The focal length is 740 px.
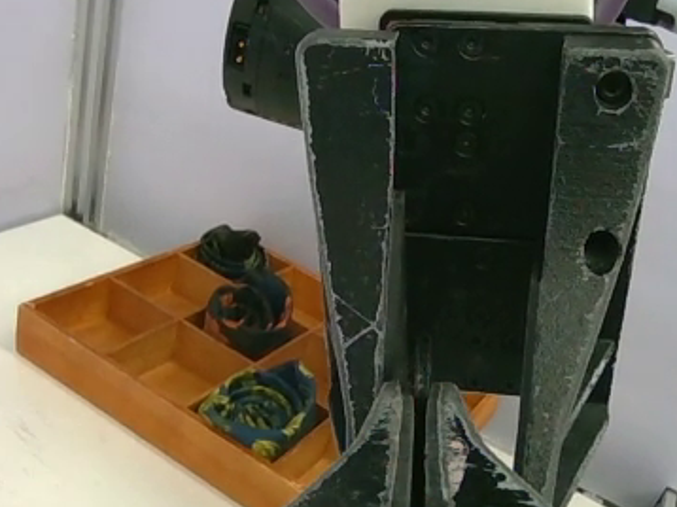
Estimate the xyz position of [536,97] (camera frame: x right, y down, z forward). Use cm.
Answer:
(4.3, -3.4, 15.8)

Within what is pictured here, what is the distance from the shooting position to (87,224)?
92.2cm

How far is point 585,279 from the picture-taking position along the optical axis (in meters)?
0.147

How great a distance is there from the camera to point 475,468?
0.314 feet

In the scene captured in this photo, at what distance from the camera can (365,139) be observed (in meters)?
0.159

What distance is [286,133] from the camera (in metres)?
0.775

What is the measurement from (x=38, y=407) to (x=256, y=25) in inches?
17.86

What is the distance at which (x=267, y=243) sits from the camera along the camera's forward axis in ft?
2.706

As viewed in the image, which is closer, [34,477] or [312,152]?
[312,152]

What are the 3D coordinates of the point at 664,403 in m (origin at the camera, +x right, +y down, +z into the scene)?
(0.309, 0.142, 0.662)

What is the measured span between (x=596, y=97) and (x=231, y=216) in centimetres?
71.5

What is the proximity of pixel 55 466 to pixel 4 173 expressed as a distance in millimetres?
391

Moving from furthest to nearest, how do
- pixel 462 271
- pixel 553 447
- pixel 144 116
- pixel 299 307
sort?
pixel 144 116 → pixel 299 307 → pixel 462 271 → pixel 553 447

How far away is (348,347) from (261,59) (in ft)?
0.406

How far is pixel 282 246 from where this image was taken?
32.22 inches

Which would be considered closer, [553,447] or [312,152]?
[553,447]

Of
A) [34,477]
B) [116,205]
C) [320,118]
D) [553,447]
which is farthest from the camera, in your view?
[116,205]

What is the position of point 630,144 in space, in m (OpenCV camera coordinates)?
(0.059, -0.022, 0.145)

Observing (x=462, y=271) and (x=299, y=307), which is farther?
(x=299, y=307)

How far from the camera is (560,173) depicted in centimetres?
14.9

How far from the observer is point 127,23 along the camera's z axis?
0.830 meters

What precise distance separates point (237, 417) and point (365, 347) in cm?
43.8

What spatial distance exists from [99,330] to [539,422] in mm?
606
